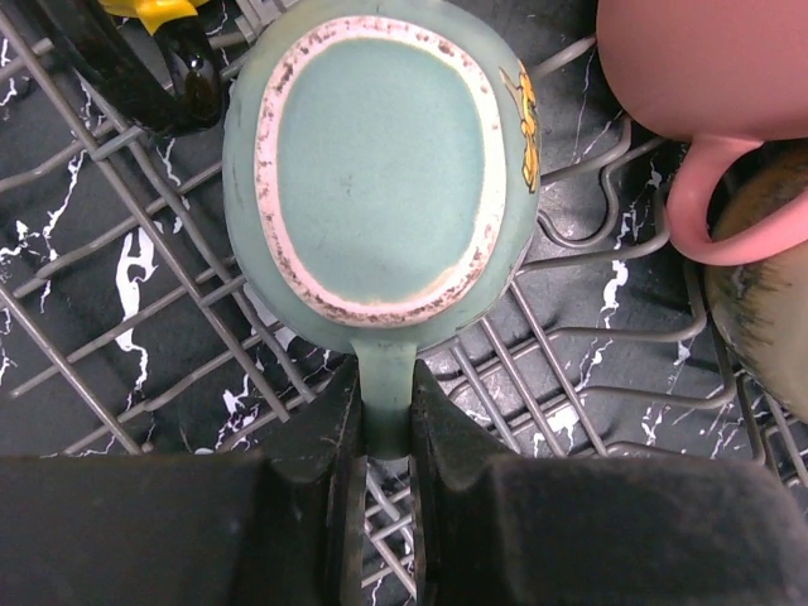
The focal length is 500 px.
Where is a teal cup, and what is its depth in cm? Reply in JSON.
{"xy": [385, 166], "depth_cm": 9.5}
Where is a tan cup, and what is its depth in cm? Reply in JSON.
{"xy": [764, 304], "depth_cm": 13.3}
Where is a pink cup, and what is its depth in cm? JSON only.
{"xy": [707, 65], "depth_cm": 12.0}
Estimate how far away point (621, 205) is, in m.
0.181
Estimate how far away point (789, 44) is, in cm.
10.1
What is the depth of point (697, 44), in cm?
11.9
